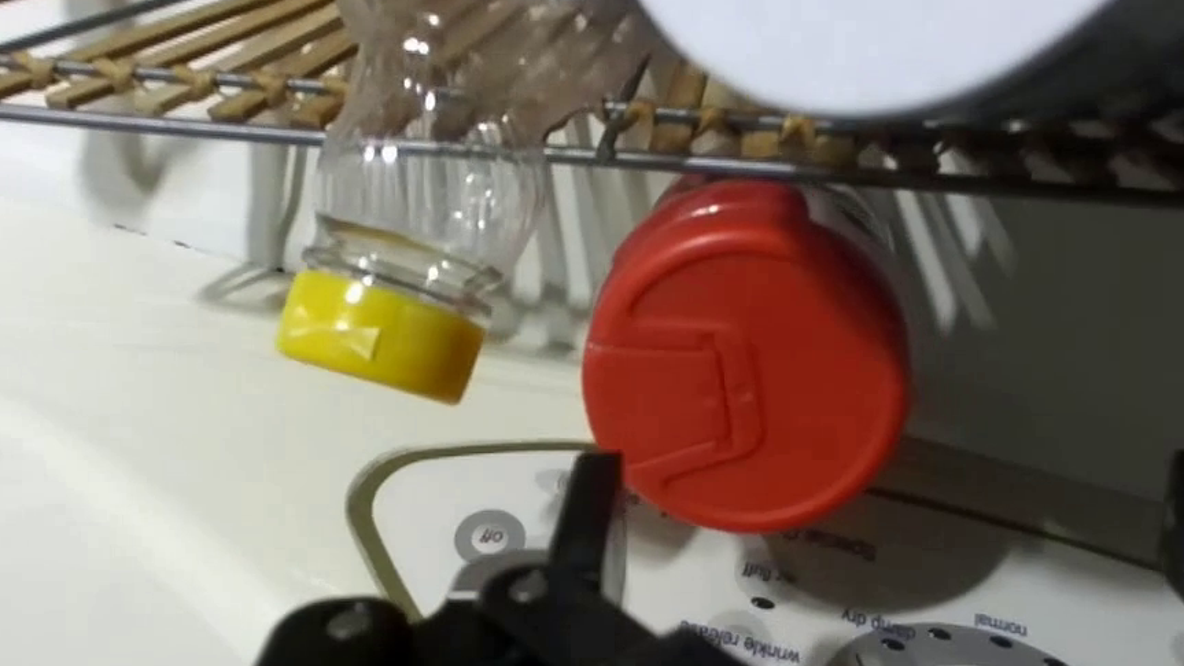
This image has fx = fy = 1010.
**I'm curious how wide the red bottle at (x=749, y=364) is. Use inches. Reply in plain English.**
The width across the red bottle at (x=749, y=364) works out to 2.4 inches.

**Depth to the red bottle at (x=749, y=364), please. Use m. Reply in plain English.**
From the lens, the red bottle at (x=749, y=364) is about 0.191 meters away.

